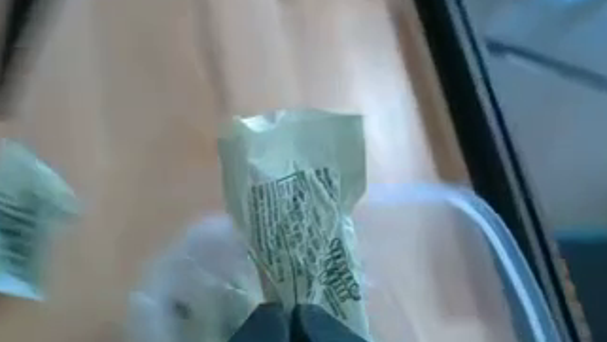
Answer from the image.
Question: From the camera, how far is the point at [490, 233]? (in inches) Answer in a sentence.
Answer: Along the camera's viewing axis, the point at [490, 233] is 9.0 inches out.

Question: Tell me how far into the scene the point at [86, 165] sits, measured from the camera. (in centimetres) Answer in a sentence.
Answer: The point at [86, 165] is at a depth of 19.5 centimetres.

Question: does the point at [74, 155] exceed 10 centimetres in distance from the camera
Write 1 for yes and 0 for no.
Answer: 1

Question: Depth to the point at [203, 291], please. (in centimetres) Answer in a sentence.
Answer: Relative to the camera, the point at [203, 291] sits at a depth of 15.7 centimetres.

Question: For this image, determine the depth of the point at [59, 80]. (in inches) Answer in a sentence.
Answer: Seen from the camera, the point at [59, 80] lies at a depth of 8.0 inches.

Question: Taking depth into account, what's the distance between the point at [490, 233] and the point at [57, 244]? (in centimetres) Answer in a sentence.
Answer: The Euclidean distance from the point at [490, 233] to the point at [57, 244] measures 14.9 centimetres.

